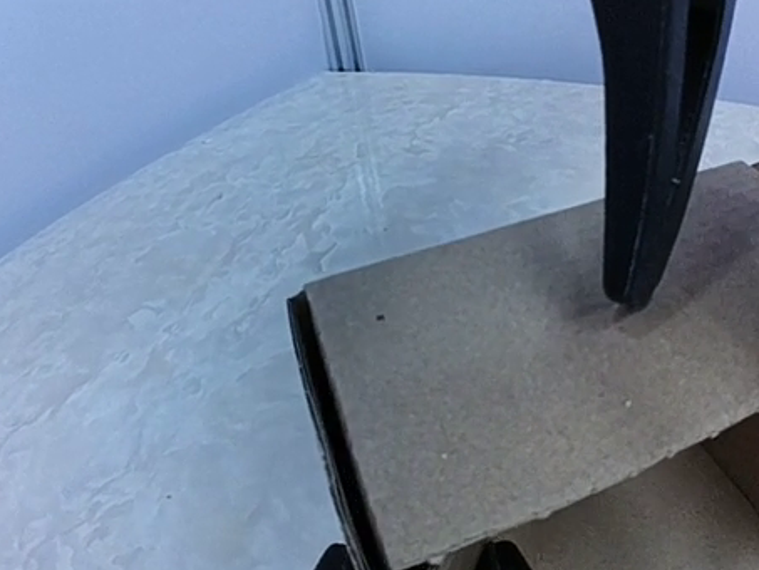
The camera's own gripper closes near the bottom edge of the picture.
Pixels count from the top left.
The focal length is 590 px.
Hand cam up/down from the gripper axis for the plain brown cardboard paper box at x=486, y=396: Up
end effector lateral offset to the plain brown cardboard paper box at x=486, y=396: Right: 0.9 centimeters
